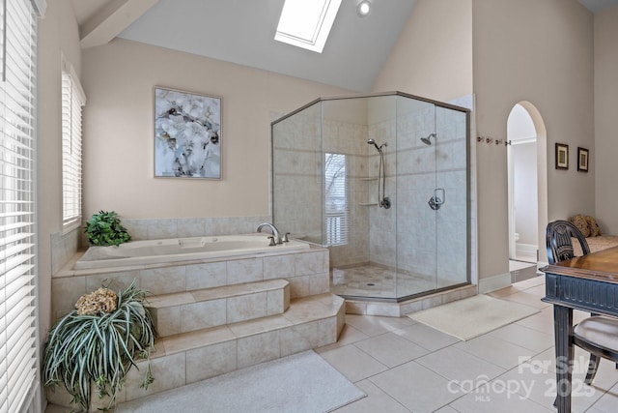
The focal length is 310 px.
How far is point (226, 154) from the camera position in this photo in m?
3.63

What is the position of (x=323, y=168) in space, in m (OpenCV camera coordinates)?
(0.17, -0.45, 3.71)

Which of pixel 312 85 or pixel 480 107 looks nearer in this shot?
pixel 480 107

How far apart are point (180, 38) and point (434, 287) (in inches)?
146

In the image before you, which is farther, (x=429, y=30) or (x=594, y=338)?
(x=429, y=30)

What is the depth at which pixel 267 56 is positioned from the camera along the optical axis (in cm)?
382

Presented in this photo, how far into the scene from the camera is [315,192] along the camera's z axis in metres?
3.68

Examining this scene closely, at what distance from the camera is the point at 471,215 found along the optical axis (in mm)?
3482

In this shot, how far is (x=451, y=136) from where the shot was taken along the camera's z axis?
11.5ft

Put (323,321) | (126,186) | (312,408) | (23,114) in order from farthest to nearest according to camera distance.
(126,186), (323,321), (312,408), (23,114)

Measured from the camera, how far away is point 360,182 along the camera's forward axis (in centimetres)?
395

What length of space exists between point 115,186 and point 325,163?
7.32 ft

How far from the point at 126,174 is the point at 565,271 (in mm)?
3480

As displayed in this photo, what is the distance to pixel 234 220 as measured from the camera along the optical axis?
12.1 feet

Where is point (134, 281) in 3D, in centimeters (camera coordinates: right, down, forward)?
(-117, 50, 210)

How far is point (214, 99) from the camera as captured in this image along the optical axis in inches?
139

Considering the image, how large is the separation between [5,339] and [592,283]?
7.36 feet

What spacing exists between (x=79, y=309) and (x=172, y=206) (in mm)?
1719

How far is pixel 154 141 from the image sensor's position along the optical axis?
10.7 ft

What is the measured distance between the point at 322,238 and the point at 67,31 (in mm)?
2708

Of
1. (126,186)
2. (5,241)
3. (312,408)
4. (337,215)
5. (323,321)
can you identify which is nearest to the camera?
(5,241)

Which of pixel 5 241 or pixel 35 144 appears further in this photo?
pixel 35 144

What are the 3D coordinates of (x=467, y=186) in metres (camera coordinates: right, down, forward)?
(1.77, -0.23, 3.51)
